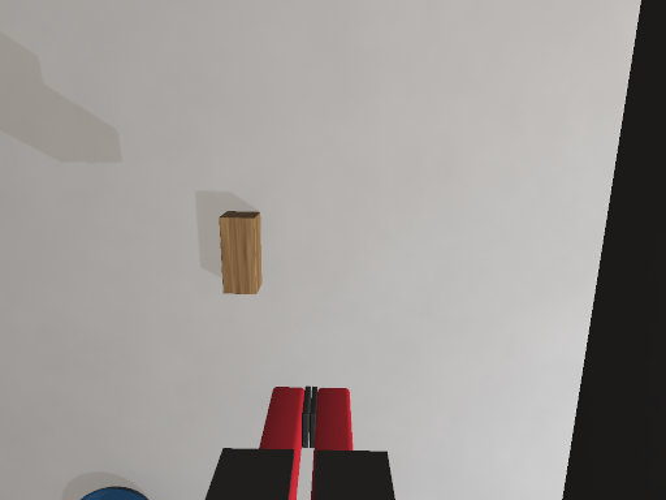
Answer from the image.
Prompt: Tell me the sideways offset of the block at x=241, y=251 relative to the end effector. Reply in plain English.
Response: The off-center distance of the block at x=241, y=251 from the gripper centerline is 56 mm left.

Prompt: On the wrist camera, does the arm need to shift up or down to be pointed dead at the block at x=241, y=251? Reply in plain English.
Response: To be aimed dead at the block at x=241, y=251, I should move in my camera view up.

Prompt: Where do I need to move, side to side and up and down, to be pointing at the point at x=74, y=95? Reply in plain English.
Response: The lateral and vertical move bringing the gripper in line with the point at x=74, y=95 is 167 mm left and 135 mm up.

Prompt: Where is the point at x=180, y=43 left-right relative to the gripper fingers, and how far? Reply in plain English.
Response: To be in line with the point at x=180, y=43, the fingertips should slide 92 mm left.

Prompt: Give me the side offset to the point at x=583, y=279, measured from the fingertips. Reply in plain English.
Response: The TCP must translate sideways to align with the point at x=583, y=279, by 209 mm right.

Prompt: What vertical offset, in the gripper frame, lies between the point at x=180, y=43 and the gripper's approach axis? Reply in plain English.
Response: In the wrist camera image, the vertical offset of the point at x=180, y=43 from the gripper's pointing line is 167 mm up.

